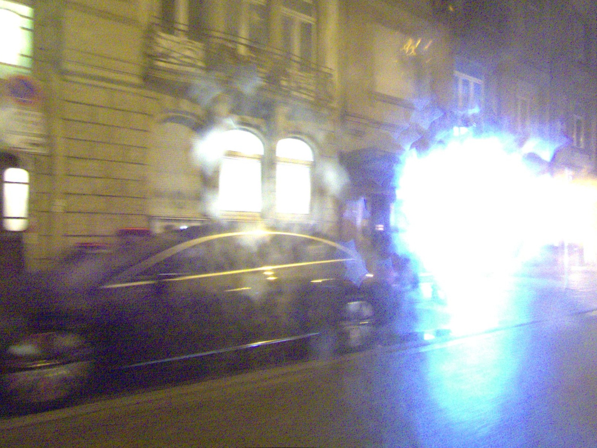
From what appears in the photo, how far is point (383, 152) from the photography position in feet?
28.4

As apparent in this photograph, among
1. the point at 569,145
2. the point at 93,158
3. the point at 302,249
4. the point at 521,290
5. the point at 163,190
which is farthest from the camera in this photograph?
the point at 569,145

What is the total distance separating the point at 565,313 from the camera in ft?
22.6

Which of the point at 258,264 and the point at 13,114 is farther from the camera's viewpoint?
the point at 13,114

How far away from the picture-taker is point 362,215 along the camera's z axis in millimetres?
10360

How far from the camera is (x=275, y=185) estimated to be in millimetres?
8561

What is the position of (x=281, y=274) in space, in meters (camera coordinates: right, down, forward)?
(-0.18, 0.52, 3.99)

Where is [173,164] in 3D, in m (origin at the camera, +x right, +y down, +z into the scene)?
(-2.59, -1.18, 7.53)

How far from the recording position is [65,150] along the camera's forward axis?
246 inches

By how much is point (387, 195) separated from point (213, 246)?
6.65 metres

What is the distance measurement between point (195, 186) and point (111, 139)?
71.9 inches

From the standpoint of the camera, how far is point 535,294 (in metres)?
8.72

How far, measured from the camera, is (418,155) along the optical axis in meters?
11.1

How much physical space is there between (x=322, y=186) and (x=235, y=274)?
5.77 meters

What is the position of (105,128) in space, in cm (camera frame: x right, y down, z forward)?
(-352, -168, 658)

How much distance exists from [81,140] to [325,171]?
5387 mm

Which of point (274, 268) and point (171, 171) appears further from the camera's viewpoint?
point (171, 171)

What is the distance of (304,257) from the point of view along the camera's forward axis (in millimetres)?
4266

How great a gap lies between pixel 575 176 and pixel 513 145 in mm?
4771

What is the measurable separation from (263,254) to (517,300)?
6540 mm

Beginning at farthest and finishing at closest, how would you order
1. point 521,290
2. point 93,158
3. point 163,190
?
point 521,290 → point 163,190 → point 93,158

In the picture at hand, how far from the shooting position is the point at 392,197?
10.4 metres

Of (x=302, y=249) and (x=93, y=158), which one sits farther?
(x=93, y=158)
